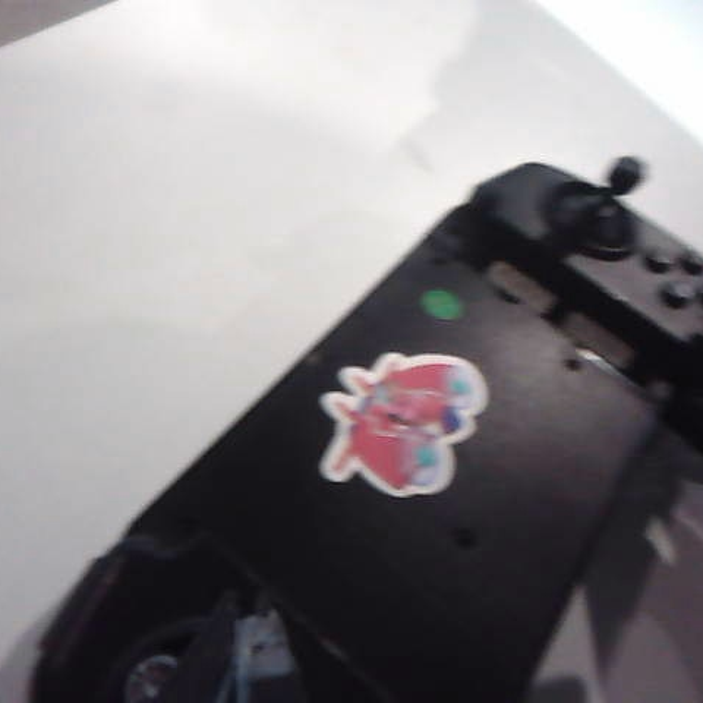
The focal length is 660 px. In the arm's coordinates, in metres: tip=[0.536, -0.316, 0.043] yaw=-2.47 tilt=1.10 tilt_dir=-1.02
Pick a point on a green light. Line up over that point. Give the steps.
Green light: at (438, 300)
Spot straight below the gripper: (186, 682)
Error right in the picture ≈ 0.056 m
Error up in the picture ≈ 0.098 m
Picture right, in the arm's axes = (cos(yaw), sin(yaw)) = (cos(-2.47), sin(-2.47)) = (-0.783, -0.622)
Picture up, in the arm's axes = (-sin(yaw), cos(yaw)) = (0.622, -0.783)
Move = error right × picture right + error up × picture up = 0.056 × (-0.783, -0.622) + 0.098 × (0.622, -0.783) = (0.017, -0.112) m
New position = tip + move = (0.536, -0.316) + (0.017, -0.112) = (0.553, -0.428) m
Distance to move = √(0.017² + (-0.112)²) = 0.113 m
Already lined up (within 0.02 m)? 0.113 ≥ 0.02, so no
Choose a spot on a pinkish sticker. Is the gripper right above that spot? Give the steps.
Pinkish sticker: at (406, 409)
Spot straight below the gripper: (186, 682)
Error right in the picture ≈ 0.045 m
Error up in the picture ≈ 0.061 m
Picture right, in the arm's axes = (cos(yaw), sin(yaw)) = (cos(-2.47), sin(-2.47)) = (-0.783, -0.622)
Picture up, in the arm's axes = (-sin(yaw), cos(yaw)) = (0.622, -0.783)
Move = error right × picture right + error up × picture up = 0.045 × (-0.783, -0.622) + 0.061 × (0.622, -0.783) = (0.003, -0.076) m
New position = tip + move = (0.536, -0.316) + (0.003, -0.076) = (0.539, -0.392) m
Distance to move = √(0.003² + (-0.076)²) = 0.076 m
Lined up (within 0.02 m)? 0.076 ≥ 0.02, so no
